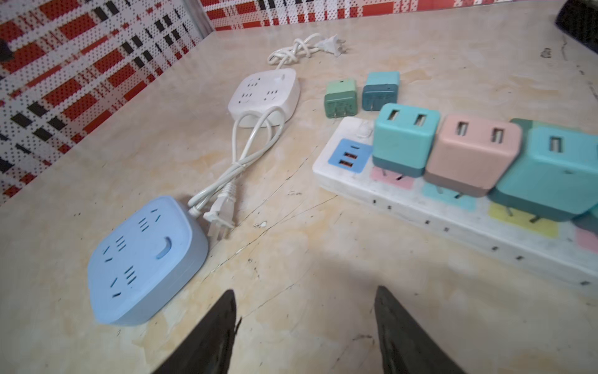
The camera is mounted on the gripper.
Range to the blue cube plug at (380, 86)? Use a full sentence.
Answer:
Measured from the camera, the blue cube plug at (380, 86) is 256mm away.
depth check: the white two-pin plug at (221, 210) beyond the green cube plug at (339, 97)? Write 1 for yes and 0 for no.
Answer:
0
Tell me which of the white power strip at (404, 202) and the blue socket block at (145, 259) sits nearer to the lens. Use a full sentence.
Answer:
Of the blue socket block at (145, 259) and the white power strip at (404, 202), the one nearer the lens is the white power strip.
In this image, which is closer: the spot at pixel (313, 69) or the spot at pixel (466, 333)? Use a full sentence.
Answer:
The nearer to the camera, of the spot at pixel (313, 69) and the spot at pixel (466, 333), is the spot at pixel (466, 333).
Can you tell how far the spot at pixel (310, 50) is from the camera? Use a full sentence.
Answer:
The range from the camera to the spot at pixel (310, 50) is 396mm.
